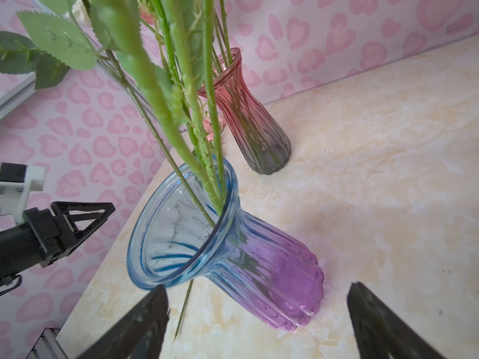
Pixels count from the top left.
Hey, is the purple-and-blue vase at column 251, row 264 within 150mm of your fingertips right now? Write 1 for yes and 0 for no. 1
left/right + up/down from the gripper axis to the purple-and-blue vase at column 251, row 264 3mm to the left, then 51mm down
